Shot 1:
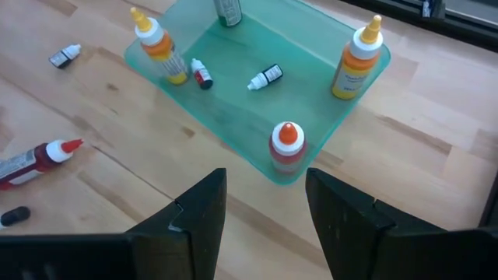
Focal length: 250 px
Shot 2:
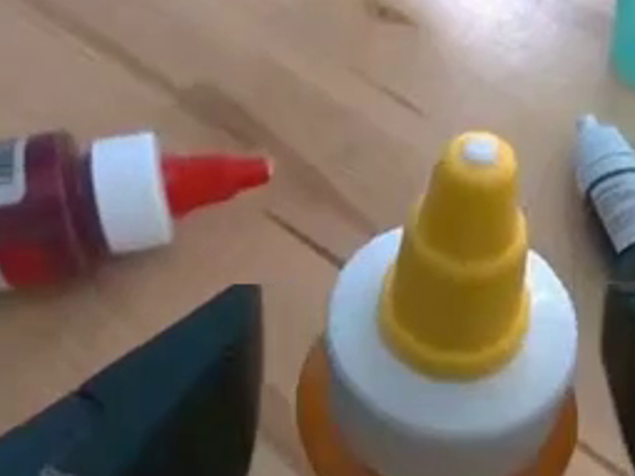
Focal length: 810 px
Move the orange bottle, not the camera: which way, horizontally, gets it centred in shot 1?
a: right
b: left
b: left
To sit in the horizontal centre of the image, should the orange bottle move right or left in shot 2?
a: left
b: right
a: left
